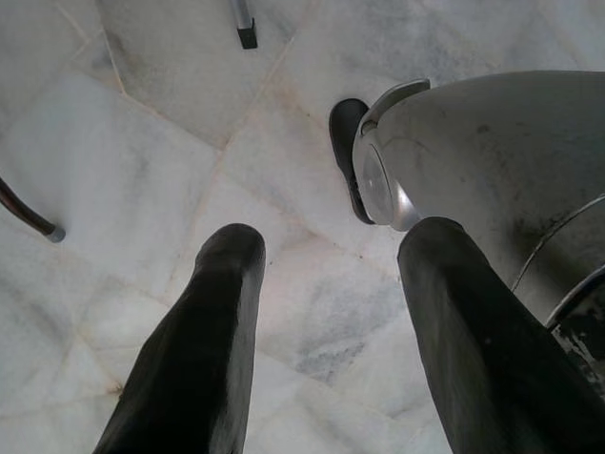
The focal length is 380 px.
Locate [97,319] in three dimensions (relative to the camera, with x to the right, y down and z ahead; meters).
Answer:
(-0.352, 0.160, 0.648)

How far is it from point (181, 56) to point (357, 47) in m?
0.247

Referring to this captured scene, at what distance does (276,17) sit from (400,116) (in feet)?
1.269

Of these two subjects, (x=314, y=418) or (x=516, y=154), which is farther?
(x=314, y=418)

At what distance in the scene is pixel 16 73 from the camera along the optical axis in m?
0.541

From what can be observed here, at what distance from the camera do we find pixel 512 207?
116mm

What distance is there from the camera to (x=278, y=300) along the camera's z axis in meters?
0.631

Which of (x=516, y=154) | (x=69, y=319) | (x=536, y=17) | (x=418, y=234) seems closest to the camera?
(x=418, y=234)

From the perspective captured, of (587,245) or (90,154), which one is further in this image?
(90,154)

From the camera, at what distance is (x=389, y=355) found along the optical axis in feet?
2.145

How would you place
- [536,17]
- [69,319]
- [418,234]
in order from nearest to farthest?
[418,234], [536,17], [69,319]

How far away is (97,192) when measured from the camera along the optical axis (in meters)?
0.589

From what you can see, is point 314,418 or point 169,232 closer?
point 169,232

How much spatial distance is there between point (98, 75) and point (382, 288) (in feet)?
1.755

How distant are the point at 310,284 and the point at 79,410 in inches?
19.67

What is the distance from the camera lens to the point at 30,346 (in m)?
0.664

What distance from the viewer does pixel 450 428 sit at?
76mm

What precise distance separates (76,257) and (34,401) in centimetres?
30.9

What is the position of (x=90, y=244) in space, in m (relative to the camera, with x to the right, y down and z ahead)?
(-0.343, 0.029, 0.611)

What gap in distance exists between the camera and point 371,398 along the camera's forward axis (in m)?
0.679

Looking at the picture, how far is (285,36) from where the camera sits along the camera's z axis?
0.525 meters

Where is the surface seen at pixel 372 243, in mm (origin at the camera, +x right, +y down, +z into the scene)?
(110, 27, 601)

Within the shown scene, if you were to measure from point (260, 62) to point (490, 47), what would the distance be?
12.58 inches
